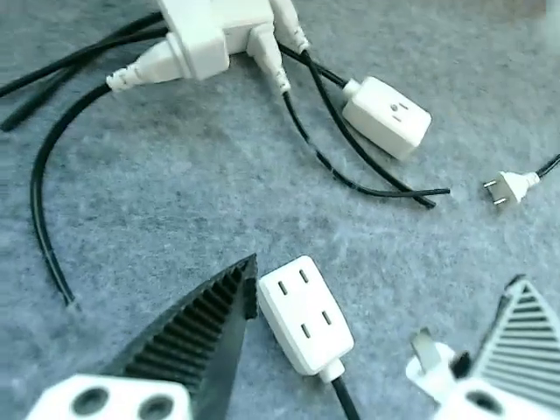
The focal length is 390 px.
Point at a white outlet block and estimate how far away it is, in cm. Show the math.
Location: (306, 313)
Edges: (279, 269), (335, 376)
Size in pixels = sqrt((335 - 279)**2 + (376 - 269)**2) = 121 px
Physical size ~ 5.6 cm
Depth = focal length * physical size / size in pixels = 390 * 5.6 / 121 = 18.0 cm
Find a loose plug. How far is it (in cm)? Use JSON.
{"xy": [507, 185], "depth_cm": 25.4}
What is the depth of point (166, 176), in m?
0.218
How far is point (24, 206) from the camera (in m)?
0.194
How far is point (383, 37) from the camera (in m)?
0.306
